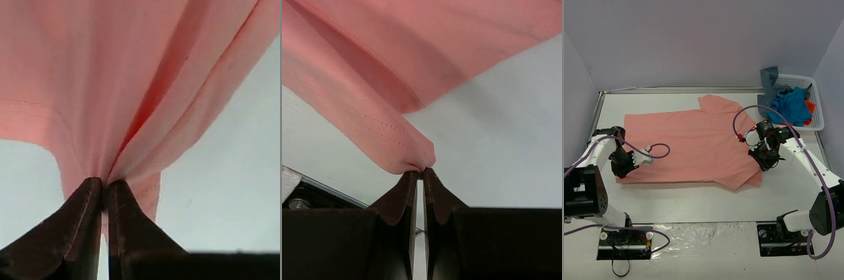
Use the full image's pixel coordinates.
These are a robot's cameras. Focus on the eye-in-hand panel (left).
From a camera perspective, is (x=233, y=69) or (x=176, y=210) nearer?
(x=233, y=69)

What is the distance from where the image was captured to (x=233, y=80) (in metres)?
0.17

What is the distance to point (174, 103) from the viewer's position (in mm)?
169

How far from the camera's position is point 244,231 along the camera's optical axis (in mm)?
279

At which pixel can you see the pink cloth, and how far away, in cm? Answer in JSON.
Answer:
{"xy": [105, 43], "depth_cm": 15.9}

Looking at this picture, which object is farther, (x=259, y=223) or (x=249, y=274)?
(x=259, y=223)

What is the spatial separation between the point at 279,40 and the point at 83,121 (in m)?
0.09

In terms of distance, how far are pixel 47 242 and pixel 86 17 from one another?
96mm

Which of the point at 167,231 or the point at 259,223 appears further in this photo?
the point at 259,223

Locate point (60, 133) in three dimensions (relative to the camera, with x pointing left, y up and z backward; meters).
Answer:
(0.038, 0.003, -0.192)

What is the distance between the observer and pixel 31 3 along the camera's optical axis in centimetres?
14.9

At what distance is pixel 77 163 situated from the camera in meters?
0.20

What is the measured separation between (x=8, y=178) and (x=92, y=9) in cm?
10.8

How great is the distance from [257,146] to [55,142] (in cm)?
10.8

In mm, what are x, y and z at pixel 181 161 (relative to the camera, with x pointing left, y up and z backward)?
(-22, -11, -220)

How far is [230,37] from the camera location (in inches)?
6.22

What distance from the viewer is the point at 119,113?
0.17 metres

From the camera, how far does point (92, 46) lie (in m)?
0.16
